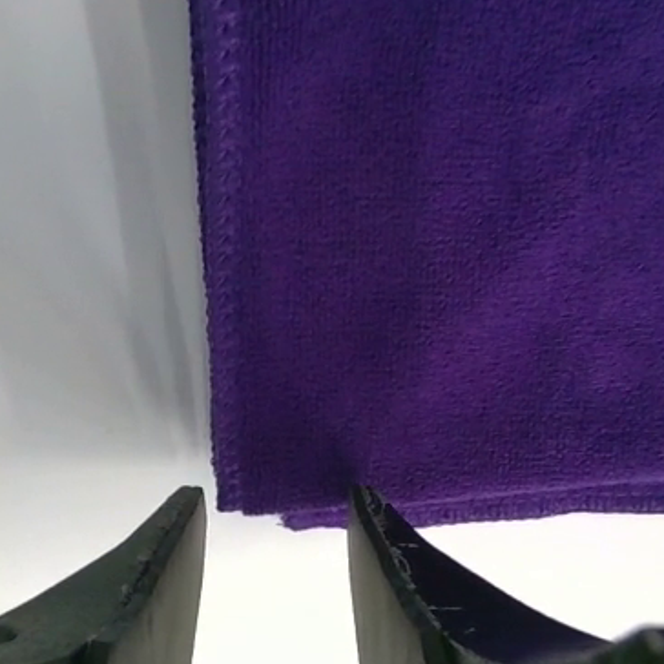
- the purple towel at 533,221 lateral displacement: 5cm right
